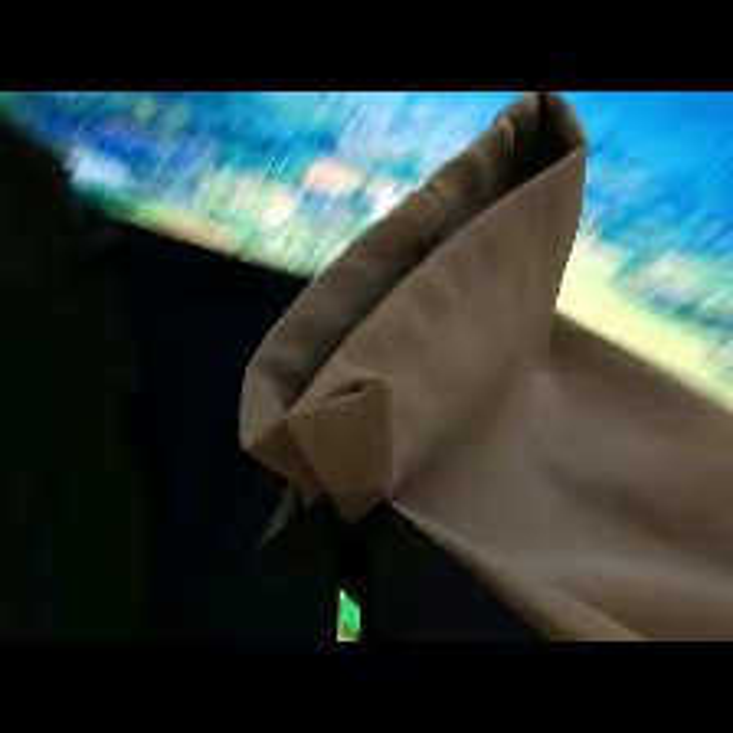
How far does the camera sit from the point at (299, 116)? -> 15.9 in.
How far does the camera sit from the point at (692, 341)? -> 14.0 in.
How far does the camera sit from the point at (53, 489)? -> 15.1 in.
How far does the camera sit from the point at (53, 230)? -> 15.8 in.
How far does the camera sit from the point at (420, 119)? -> 15.4 in.
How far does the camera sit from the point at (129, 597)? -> 14.5 in.
